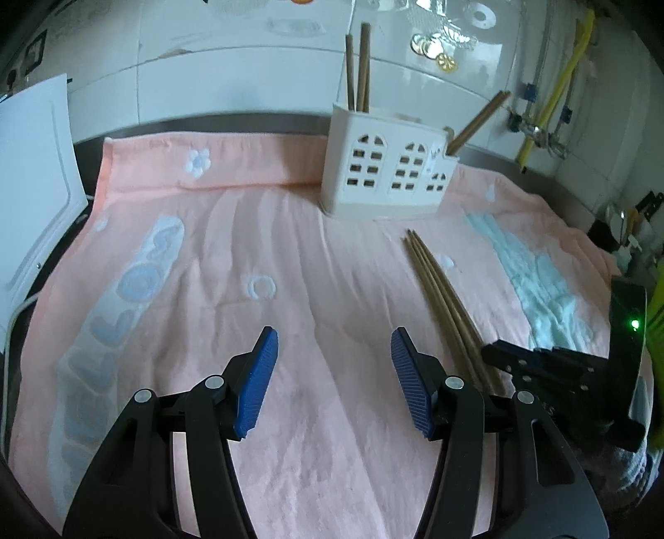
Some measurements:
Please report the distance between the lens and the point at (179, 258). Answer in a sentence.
Measured from the camera, the point at (179, 258) is 24.0 cm away.

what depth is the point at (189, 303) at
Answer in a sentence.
The depth of the point at (189, 303) is 20.3 cm.

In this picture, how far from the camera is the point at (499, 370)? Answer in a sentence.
The point at (499, 370) sits 19.4 cm from the camera.

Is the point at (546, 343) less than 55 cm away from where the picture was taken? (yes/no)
Yes

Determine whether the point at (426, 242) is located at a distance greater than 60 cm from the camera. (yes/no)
No

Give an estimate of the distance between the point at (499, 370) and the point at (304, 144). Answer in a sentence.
The 3D distance between the point at (499, 370) and the point at (304, 144) comes to 37.8 cm.

